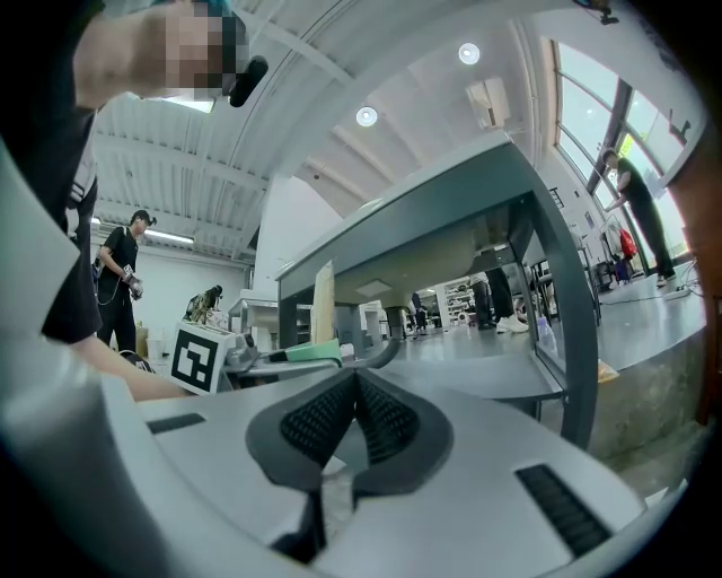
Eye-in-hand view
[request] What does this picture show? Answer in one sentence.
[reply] It is a wide-angle view past a pair of dark gripper fingers into a bright indoor workspace with a grey table and several people.
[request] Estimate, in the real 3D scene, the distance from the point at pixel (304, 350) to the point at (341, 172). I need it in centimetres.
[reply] About 677 cm
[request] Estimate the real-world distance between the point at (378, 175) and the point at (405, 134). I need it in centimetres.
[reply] About 184 cm
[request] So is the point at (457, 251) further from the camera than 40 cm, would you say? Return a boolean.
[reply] False
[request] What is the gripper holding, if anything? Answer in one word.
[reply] Nothing
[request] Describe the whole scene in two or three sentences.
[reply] Dark, textured gripper fingers are in the foreground, with a grey table just beyond them and a black-and-white square marker to the left. A person with a blurred face leans in at the upper left, and other people in dark clothes stand farther back. The large room has a white ceiling with round lights and tall windows on the right.
